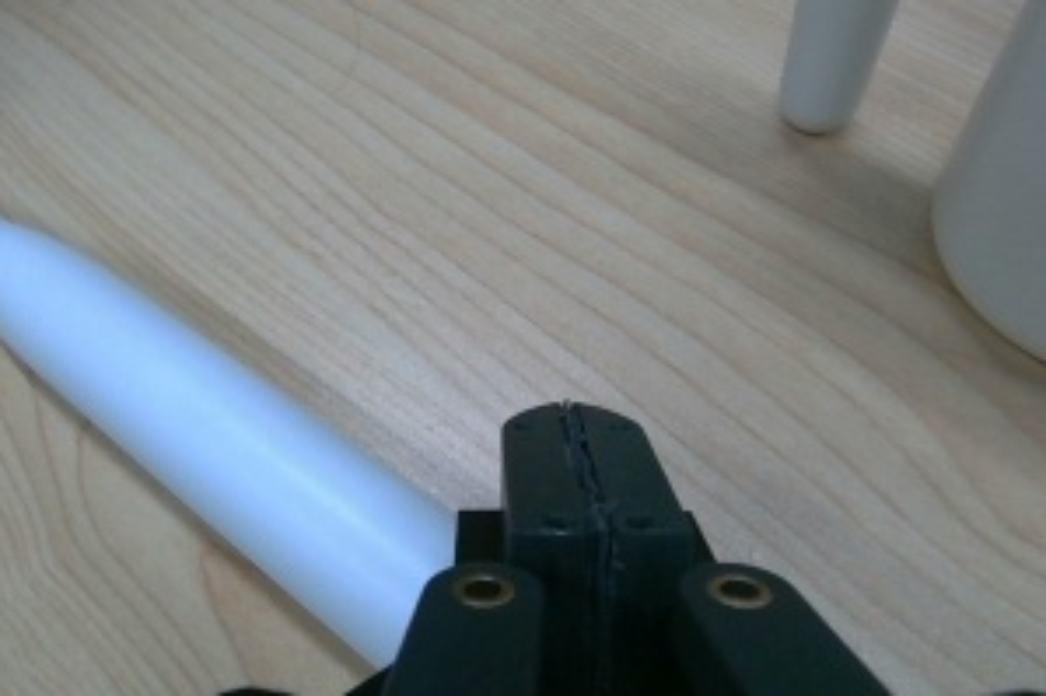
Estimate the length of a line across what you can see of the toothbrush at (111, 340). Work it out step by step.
Real size ~ 2.5 cm
Opposite edges: (64, 396), (148, 298)
Size in pixels = sqrt((148 - 64)**2 + (396 - 298)**2) = 129 px
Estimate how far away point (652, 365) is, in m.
0.146
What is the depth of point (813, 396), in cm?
13.9
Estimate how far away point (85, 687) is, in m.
0.127
